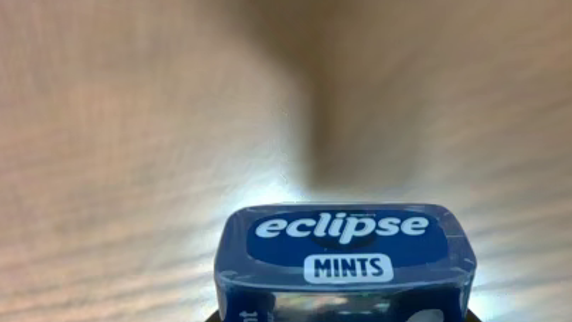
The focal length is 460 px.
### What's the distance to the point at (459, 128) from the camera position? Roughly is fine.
157 millimeters.

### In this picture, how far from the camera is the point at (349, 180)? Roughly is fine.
Roughly 167 millimeters.

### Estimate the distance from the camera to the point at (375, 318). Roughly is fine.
Its depth is about 68 millimeters.

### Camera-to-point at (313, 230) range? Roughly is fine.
Looks like 76 millimeters.

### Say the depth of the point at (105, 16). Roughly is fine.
The camera is 159 millimeters from the point at (105, 16).

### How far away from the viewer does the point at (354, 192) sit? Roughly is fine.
Close to 168 millimeters.

